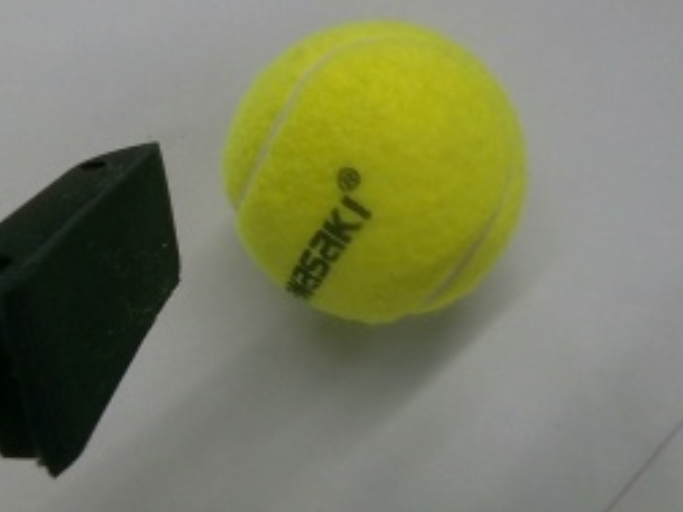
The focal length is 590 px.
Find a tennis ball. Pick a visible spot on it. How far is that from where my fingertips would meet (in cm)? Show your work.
Where the fingertips would meet: pixel (427, 196), depth ≈ 10.8 cm
Tennis ball: pixel (375, 166), depth ≈ 10.2 cm
Ahead = object depth − fingertip depth = 10.2 − 10.8 = -0.6 cm
Right of the fingertips ≈ -0.9 cm
Down from the fingertips ≈ -0.5 cm
Straight-line distance = √(ahead² + right² + down²) = √((-0.6)² + (-0.9)² + (-0.5)²) = 1.2 cm
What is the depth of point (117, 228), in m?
0.079
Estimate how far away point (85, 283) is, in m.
0.071
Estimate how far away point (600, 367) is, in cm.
15.5
